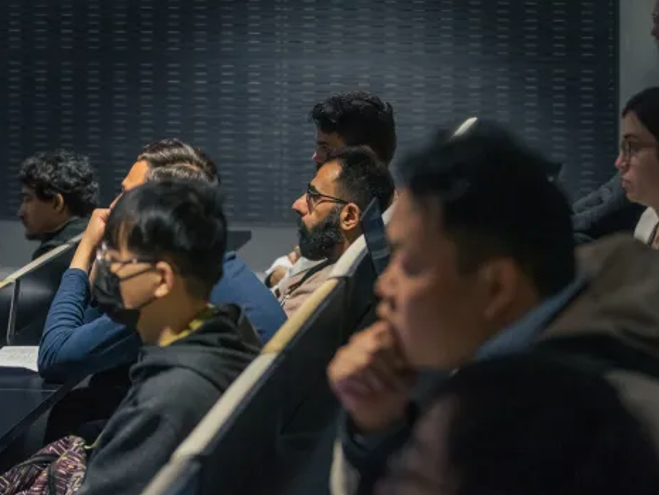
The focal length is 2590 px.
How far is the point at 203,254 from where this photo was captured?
4523mm

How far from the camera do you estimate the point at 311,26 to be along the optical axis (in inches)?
451

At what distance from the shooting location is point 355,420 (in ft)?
9.02

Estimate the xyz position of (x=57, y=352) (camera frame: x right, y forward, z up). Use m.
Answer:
(-0.59, 5.62, -0.23)

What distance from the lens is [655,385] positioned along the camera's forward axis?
6.83 ft

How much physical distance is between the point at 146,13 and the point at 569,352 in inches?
371

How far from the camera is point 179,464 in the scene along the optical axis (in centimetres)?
307

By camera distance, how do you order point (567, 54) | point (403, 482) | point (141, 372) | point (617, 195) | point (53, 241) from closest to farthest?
1. point (403, 482)
2. point (141, 372)
3. point (617, 195)
4. point (53, 241)
5. point (567, 54)

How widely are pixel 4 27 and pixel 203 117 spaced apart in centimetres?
99

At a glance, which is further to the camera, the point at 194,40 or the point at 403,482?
the point at 194,40

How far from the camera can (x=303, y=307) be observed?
4.51 metres

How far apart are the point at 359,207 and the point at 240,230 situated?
5134mm

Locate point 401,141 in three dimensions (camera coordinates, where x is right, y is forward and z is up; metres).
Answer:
(0.32, 11.50, 0.47)

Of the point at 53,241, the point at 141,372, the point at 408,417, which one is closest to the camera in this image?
the point at 408,417

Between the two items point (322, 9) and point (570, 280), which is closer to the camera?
point (570, 280)

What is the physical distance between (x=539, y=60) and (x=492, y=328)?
8913mm

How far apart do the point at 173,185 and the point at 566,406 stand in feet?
10.8

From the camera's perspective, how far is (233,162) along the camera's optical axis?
1162 cm

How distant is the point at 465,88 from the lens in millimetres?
11429

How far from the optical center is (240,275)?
17.5 ft

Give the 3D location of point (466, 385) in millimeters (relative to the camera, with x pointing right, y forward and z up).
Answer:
(78, 1462, -78)

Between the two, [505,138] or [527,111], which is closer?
[505,138]

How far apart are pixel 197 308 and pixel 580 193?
22.9 ft
